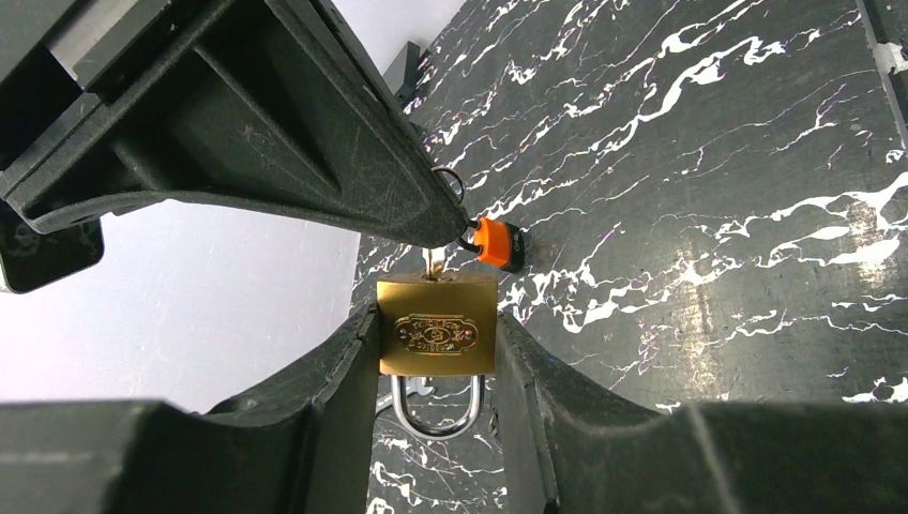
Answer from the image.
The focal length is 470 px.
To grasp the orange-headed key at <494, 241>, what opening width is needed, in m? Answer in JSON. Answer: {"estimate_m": 0.049}
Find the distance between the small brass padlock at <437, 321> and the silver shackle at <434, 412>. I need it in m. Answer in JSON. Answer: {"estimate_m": 0.379}
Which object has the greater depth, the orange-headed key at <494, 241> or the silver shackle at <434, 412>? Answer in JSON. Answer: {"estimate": "silver shackle"}
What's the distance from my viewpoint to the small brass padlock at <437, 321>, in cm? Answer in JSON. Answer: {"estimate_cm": 13.8}
